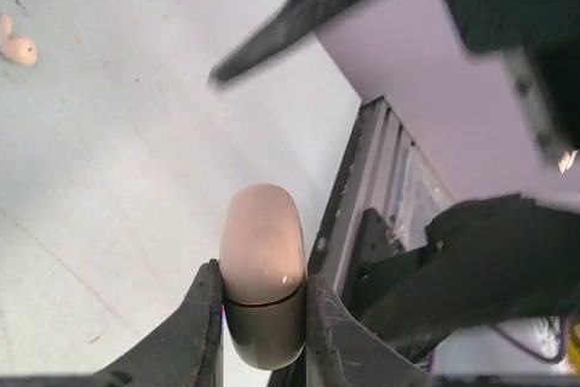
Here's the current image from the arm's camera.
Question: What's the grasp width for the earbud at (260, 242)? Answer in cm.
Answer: approx. 2.1cm

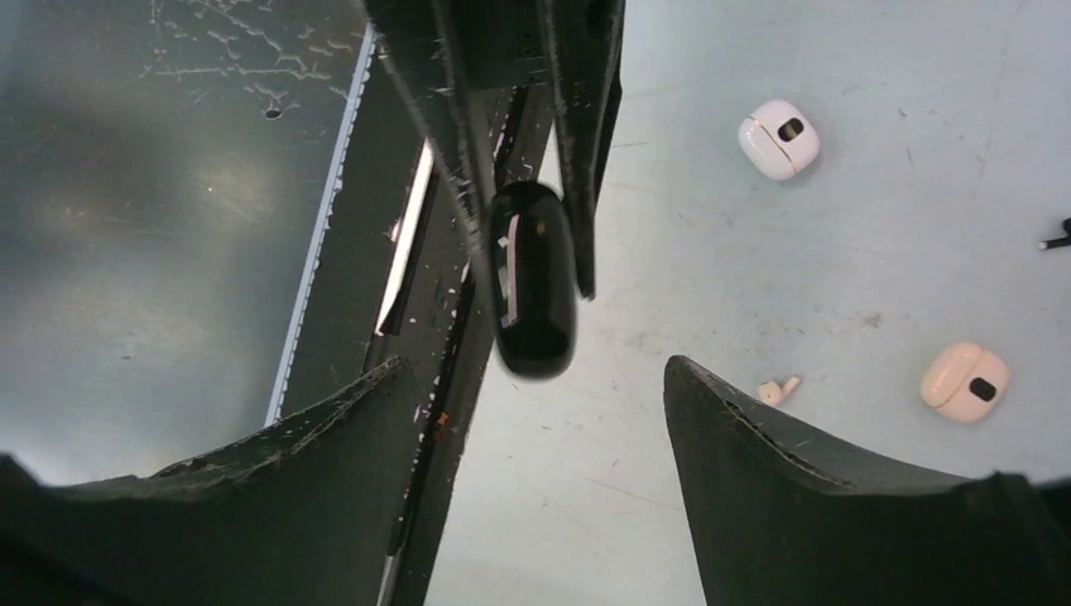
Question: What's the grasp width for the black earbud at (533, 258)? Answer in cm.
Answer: approx. 2.1cm

